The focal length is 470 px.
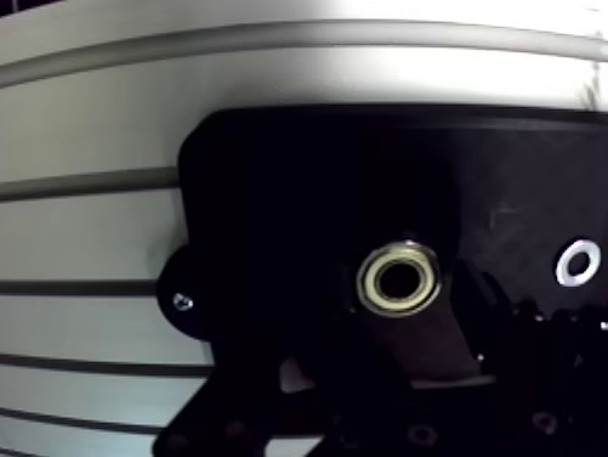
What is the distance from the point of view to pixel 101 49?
0.15 meters

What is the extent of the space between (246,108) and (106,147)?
5.8 centimetres

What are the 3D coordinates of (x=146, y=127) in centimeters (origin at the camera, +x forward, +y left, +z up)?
(16.3, 5.9, 3.8)

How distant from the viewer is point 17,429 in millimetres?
251

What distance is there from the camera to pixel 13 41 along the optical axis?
5.77 inches

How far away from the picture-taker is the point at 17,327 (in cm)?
20.9

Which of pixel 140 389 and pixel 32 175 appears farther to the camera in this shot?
pixel 140 389

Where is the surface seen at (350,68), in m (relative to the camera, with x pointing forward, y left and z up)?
(0.154, -0.016, 0.055)

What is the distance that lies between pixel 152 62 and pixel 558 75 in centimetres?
15.1

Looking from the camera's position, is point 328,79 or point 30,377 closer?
point 328,79

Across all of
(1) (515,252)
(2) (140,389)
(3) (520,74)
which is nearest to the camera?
(3) (520,74)

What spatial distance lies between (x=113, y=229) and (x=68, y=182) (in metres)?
0.03

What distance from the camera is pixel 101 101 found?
159 mm

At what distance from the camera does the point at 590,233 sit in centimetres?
17.5

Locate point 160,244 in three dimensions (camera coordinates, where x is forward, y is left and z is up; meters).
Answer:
(0.186, 0.059, -0.007)

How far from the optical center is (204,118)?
0.16 m

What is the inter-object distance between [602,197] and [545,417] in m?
0.13

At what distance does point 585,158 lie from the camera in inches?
6.32

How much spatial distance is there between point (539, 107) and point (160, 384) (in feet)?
0.71

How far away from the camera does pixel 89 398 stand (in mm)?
230

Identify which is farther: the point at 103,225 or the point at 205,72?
the point at 103,225

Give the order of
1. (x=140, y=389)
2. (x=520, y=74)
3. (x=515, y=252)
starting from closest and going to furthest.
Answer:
(x=520, y=74), (x=515, y=252), (x=140, y=389)

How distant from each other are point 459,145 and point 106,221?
142 mm
